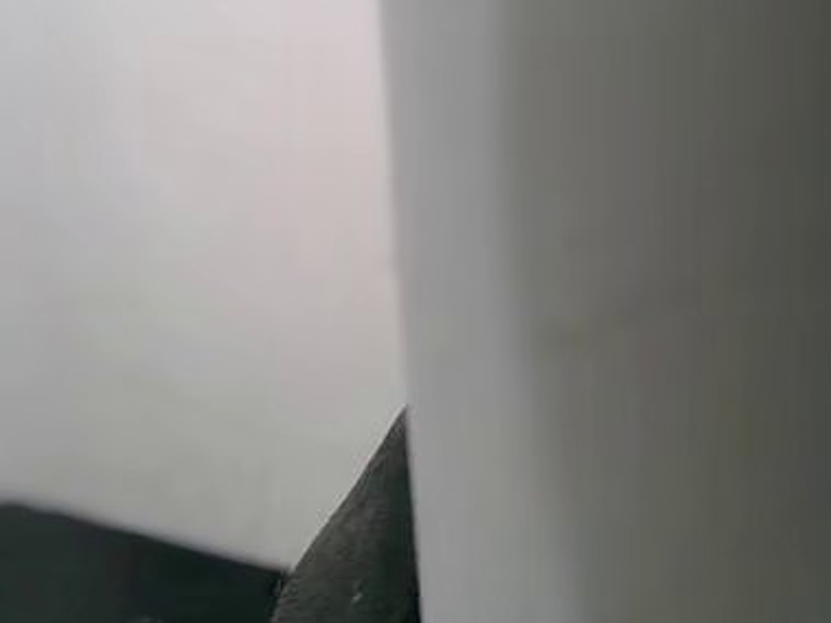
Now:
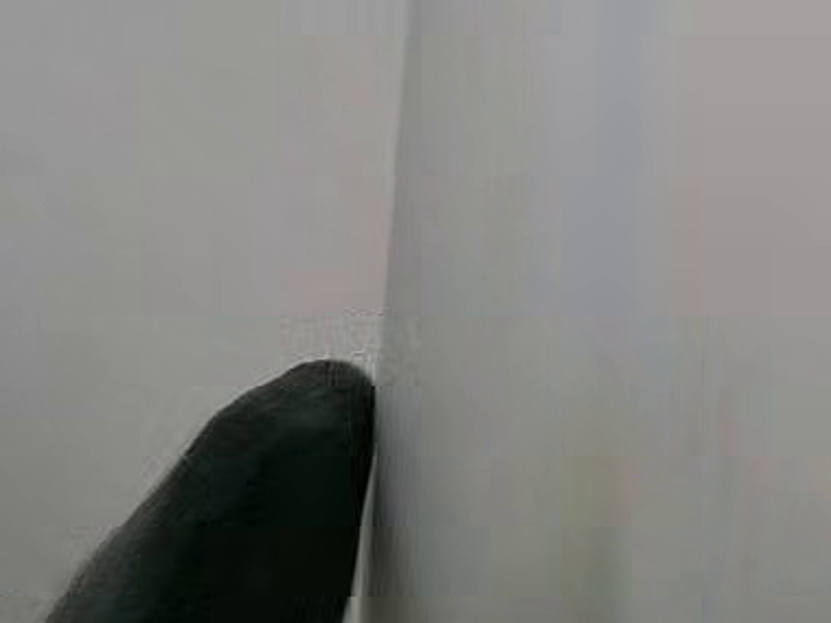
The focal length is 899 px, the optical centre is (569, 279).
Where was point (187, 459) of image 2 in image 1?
on the gripper
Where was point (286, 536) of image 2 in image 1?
on the gripper
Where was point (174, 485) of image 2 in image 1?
on the gripper
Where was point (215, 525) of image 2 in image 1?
on the gripper
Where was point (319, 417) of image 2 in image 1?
on the gripper
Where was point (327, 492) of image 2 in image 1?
on the gripper
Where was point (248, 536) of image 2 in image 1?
on the gripper
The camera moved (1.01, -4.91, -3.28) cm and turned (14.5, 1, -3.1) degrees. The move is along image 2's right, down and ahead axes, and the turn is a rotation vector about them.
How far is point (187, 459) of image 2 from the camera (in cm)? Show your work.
In image 1: it moves with the camera, so can't triangulate
Depth ≈ 7.7 cm
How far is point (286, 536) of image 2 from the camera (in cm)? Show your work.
In image 1: it moves with the camera, so can't triangulate
Depth ≈ 7.3 cm
